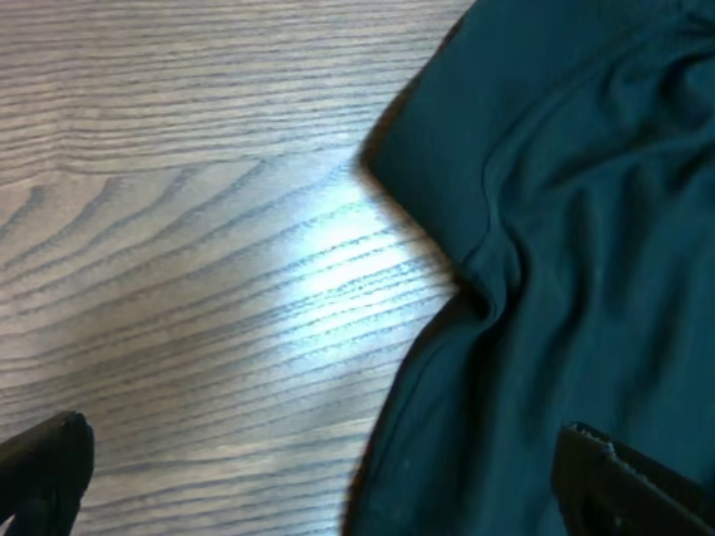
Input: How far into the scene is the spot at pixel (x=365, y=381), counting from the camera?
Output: 8.4 inches
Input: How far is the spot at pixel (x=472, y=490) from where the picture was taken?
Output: 8.4 inches
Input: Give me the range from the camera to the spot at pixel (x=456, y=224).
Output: 8.5 inches
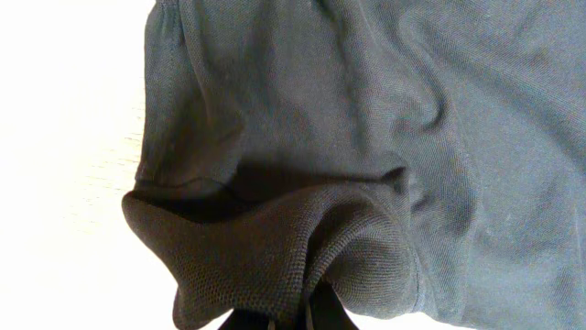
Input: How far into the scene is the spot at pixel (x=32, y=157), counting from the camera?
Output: 6.6 inches
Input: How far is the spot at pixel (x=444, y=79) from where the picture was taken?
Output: 6.5 inches
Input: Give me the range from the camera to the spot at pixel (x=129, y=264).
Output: 7.5 inches
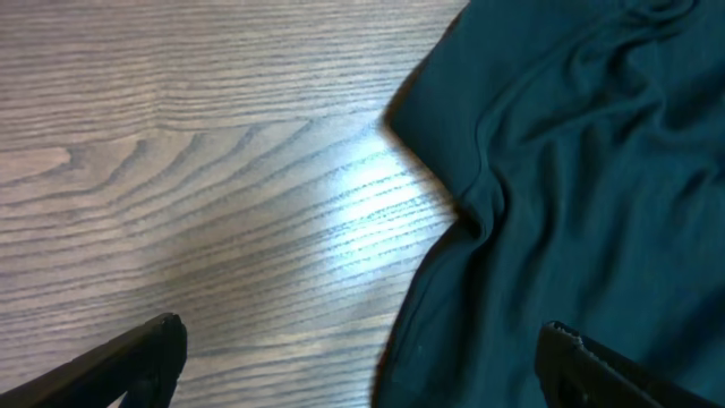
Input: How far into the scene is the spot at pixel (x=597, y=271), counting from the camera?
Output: 9.1 inches
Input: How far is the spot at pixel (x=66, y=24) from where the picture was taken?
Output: 7.9 inches
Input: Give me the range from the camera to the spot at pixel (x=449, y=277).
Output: 8.6 inches
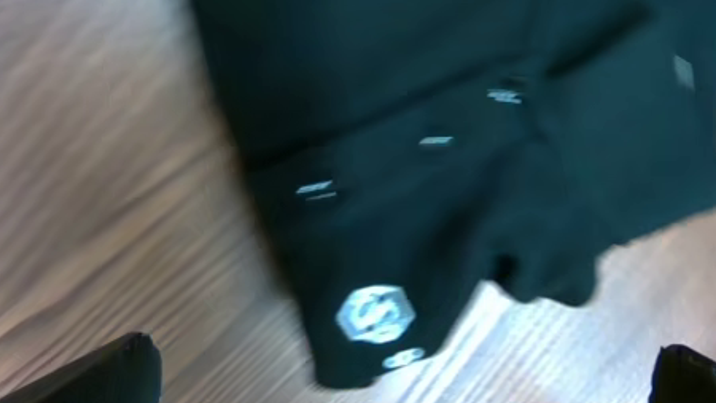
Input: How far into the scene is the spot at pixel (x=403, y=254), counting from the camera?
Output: 9.4 inches
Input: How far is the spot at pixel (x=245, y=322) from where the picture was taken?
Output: 9.9 inches
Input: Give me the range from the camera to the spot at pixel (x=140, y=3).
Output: 8.0 inches
